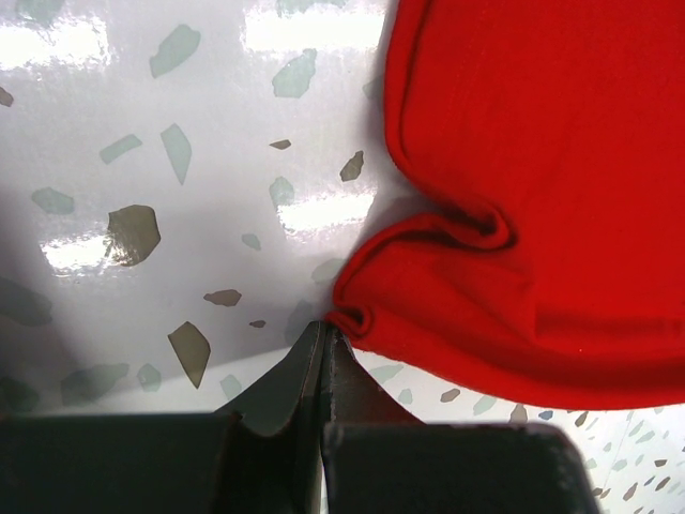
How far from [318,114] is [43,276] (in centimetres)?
8.8

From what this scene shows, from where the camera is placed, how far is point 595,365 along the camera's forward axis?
0.21 meters

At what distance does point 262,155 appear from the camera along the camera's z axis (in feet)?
0.39

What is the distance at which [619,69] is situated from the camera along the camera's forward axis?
0.467ft

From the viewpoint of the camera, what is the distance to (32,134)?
0.10 meters

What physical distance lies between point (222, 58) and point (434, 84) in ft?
0.20

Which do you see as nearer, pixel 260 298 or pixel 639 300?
pixel 260 298

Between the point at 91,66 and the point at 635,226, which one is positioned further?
the point at 635,226

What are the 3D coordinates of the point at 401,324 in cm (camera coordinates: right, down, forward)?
(1.9, 2.4, 15.6)

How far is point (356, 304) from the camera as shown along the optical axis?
14.8 cm

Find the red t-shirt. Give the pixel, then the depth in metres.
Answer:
[514, 182], 0.147 metres

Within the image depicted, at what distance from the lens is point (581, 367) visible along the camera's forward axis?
0.20m

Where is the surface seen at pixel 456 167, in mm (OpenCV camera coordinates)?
(35, -30, 136)

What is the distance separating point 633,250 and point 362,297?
12.7 cm

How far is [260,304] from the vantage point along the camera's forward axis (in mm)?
139

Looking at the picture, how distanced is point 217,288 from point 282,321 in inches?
1.02

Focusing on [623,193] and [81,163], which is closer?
[81,163]

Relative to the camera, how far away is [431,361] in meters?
0.16
